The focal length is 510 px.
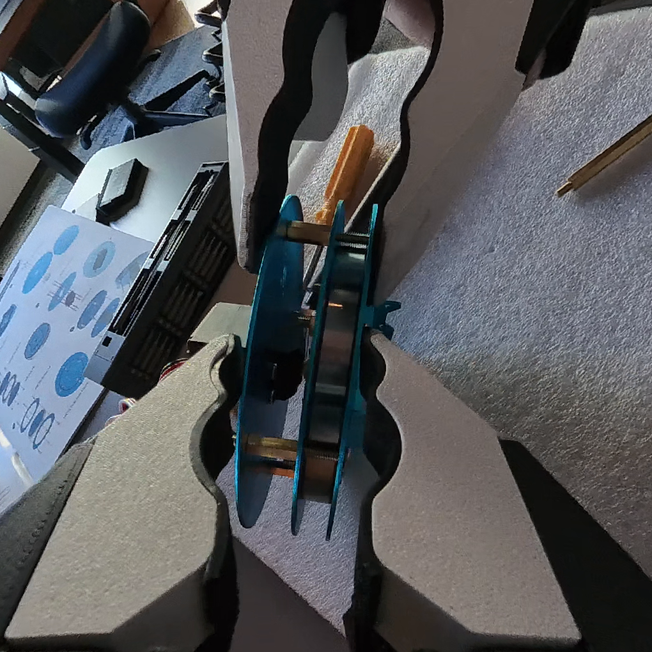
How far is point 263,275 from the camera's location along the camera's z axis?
0.146 metres

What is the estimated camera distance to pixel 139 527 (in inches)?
2.88

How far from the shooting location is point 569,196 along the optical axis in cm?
23.8

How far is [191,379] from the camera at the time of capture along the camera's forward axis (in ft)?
0.362

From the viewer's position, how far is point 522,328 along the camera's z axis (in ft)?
0.712

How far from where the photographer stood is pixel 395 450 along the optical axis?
9.3cm

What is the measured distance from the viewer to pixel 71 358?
0.417 meters

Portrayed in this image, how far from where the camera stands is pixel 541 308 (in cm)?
21.7

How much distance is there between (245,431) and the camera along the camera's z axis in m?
0.139

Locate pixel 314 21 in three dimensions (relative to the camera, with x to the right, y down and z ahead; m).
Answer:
(-0.004, -0.079, 0.147)
